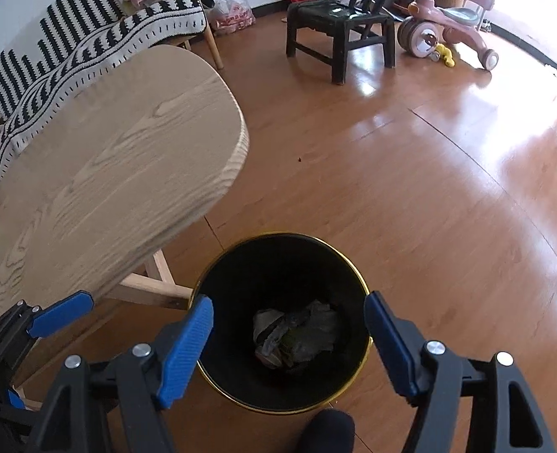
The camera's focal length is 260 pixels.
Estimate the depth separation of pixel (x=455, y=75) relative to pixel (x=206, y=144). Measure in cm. 72.7
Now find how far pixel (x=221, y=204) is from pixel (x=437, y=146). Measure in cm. 73.3
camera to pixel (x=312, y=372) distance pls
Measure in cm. 43.6
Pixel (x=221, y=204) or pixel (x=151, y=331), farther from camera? pixel (x=221, y=204)
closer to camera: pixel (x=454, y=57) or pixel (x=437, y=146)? pixel (x=437, y=146)
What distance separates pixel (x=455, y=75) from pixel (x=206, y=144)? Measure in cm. 141.4
